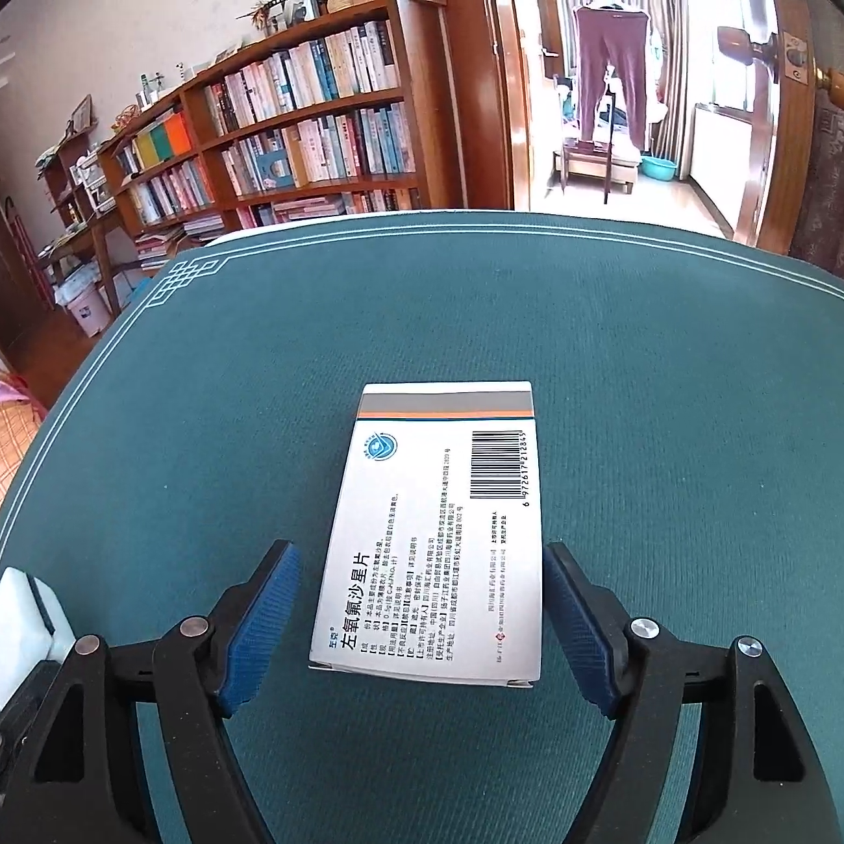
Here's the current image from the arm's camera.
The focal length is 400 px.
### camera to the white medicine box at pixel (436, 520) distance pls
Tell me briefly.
Looking through the camera, the white medicine box at pixel (436, 520) is about 4.5 in away.

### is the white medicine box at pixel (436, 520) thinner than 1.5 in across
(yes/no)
no

